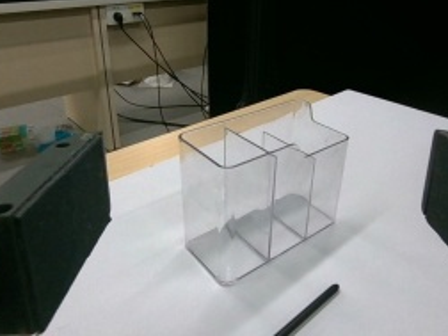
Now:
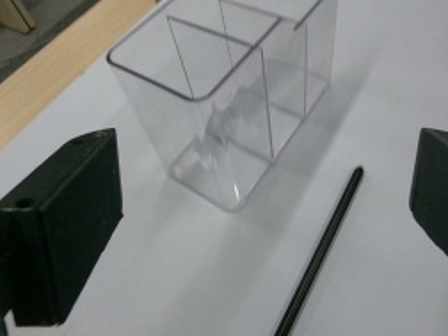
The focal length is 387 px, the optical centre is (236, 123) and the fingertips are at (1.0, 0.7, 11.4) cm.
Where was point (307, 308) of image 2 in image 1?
out of view
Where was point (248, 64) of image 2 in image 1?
[263, 161]
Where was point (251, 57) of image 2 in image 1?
[266, 158]
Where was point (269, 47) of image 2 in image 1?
[282, 159]
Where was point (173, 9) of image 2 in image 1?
[230, 124]
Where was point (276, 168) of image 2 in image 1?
[269, 266]
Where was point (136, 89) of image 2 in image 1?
[189, 160]
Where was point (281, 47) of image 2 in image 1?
[292, 167]
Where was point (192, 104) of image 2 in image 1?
[222, 170]
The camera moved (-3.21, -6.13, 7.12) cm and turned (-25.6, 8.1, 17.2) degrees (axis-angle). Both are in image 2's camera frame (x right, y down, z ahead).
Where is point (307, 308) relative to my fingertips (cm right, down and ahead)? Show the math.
Same point in image 1: out of view, so can't triangulate
Depth: about 19.3 cm
Right of the camera = (x - centre x) * depth / focal length = (307 - 236) * 19.3 / 387 = 3.5 cm
Down from the camera = (y - centre y) * depth / focal length = (308 - 123) * 19.3 / 387 = 9.2 cm
Offset = (right, down, depth) - fingertips = (3.5, 9.2, 19.3) - (1.0, 0.7, 11.4) = (2.5, 8.5, 7.9) cm
Between the fingers? no
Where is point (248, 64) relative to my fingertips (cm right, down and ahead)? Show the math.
Same point in image 1: (263, 161)
Lens distortion: small
With the camera's turn undone = (263, 161) rotated by (25.6, -8.1, -17.2) degrees = (191, -17)
Shift in y = -17 - 64 = -81 px
Pixels from centre = -17 - 123 = -140 px
Depth = (focal length * move down - pixels from centre * move ahead) / shift = (387 * (-6.13) - (-140) * 7.12) / (-81) = (-2372.31 - (-996.8)) / (-81) = -1375.51 / (-81) = 17.0 cm
Right of the camera = (x - centre x) * depth / focal length = (248 - 236) * 17.0 / 387 = 0.5 cm
Down from the camera = (y - centre y) * depth / focal length = (64 - 123) * 17.0 / 387 = -2.6 cm
Offset = (right, down, depth) - fingertips = (0.5, -2.6, 17.0) - (1.0, 0.7, 11.4) = (-0.5, -3.3, 5.6) cm
Between the fingers? no
